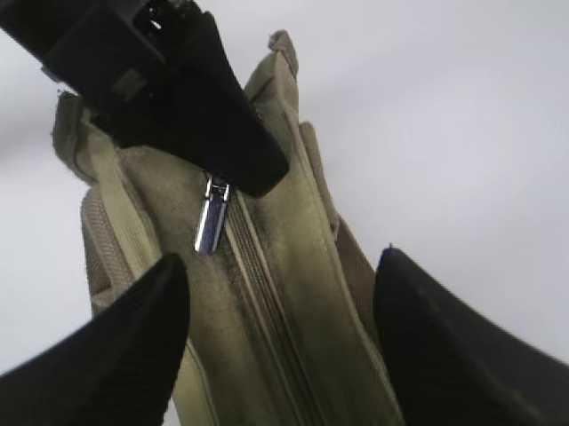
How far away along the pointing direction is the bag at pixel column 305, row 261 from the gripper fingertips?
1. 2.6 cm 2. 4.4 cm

2.

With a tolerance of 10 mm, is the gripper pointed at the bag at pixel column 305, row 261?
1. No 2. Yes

1.

